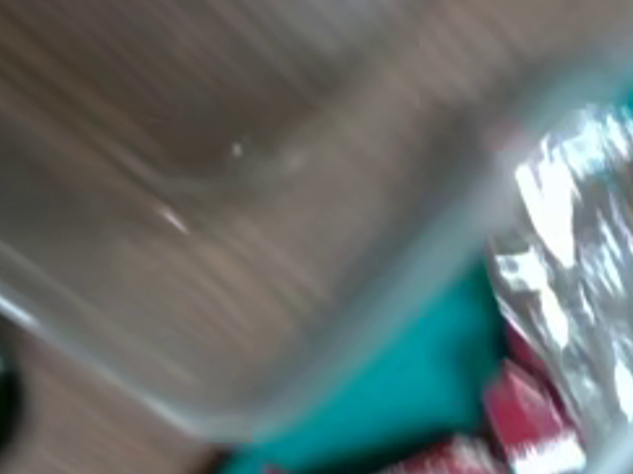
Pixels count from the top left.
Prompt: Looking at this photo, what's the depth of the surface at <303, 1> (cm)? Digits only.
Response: 24.9

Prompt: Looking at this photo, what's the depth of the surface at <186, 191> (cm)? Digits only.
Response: 25.9

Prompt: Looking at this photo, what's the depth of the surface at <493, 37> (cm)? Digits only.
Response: 26.1

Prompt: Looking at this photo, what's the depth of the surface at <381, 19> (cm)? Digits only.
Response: 25.4

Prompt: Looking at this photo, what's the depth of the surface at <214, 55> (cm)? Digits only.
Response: 25.0

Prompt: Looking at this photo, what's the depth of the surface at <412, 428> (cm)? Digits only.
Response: 29.0

